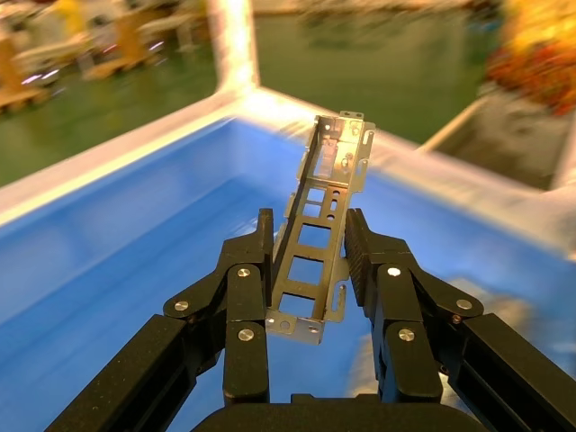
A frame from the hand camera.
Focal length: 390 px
Which is nearer to the camera, would you say: the surface at x=568, y=65 or the surface at x=85, y=140? Tell me briefly.

It looks like the surface at x=568, y=65 is nearer.

Of the surface at x=18, y=193 and the surface at x=508, y=61, which lies nearer to the camera? Tell me briefly.

The surface at x=18, y=193, by the look of it.

Verify: the surface at x=227, y=138 has smaller depth from the camera than the surface at x=512, y=58. Return a boolean.

True

In this picture, how far from the camera is the surface at x=404, y=317? In cm, please. Tell me briefly.

9.9 cm, roughly.

Distance, the surface at x=85, y=140 to the surface at x=512, y=58? In cm, please. Tell me briefly.

About 283.5 cm apart.

What's the 3D distance the surface at x=508, y=61 to the surface at x=227, y=138? In cm, please. Tell me briefly.

Best guess: 113.1 cm.

